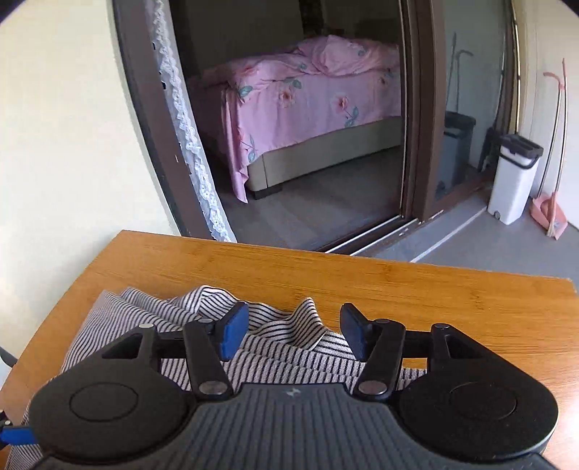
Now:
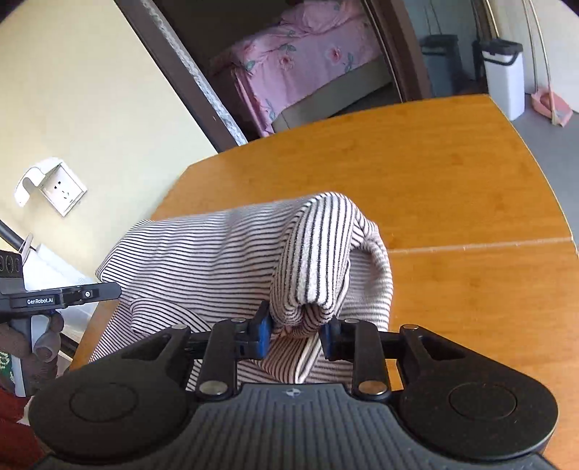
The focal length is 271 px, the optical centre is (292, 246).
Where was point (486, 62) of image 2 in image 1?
[501, 159]
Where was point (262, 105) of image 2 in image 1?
[244, 141]
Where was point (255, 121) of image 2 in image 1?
[231, 158]
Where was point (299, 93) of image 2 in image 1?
[289, 137]
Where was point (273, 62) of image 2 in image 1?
[271, 94]
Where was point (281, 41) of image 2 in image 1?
[289, 73]
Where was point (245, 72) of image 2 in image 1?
[237, 96]
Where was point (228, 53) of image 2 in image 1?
[226, 68]
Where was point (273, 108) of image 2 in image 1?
[254, 148]
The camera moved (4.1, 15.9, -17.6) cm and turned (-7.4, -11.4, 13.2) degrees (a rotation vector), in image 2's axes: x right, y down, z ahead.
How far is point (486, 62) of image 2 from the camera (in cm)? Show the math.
In image 1: (501, 159)
Lens distortion: too large to triangulate
Depth by eye ≈ 79.1 cm
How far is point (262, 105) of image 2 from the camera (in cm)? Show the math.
In image 1: (244, 141)
Lens distortion: too large to triangulate
Depth by eye ≈ 123.9 cm
